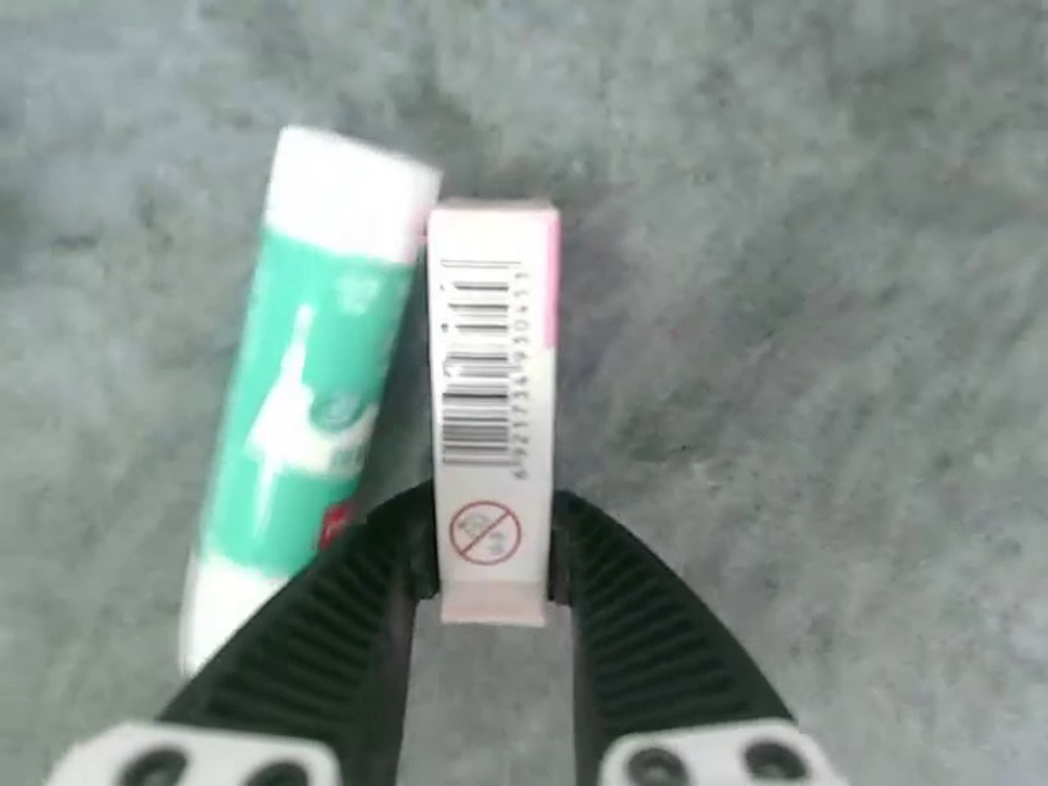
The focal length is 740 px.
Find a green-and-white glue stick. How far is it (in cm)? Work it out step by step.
Pixel: (347, 203)
Opposite edges: (228, 395), (371, 433)
Size in the image = sqrt((371 - 228)^2 + (433 - 395)^2) = 148 px
Physical size ≈ 2.0 cm
Distance = focal length * physical size / size in the image = 740 * 2.0 / 148 = 10.0 cm
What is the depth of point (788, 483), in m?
0.132
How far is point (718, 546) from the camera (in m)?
0.135
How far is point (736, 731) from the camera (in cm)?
7.5
